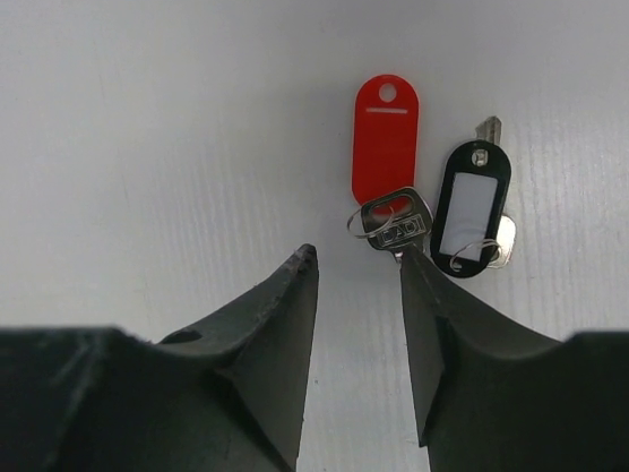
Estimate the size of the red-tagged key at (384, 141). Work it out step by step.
Physical size ≈ 4.2 cm
Opposite edges: (382, 195), (388, 75)
Apparent size = √((388 − 382)² + (195 − 75)²) = 120 px
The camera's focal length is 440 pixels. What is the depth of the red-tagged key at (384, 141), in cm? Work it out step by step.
Distance = focal length × physical size ÷ apparent size = 440 × 4.2 ÷ 120 = 15.4 cm
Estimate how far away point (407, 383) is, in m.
0.174
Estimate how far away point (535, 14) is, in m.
0.142
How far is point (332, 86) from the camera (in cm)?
15.6
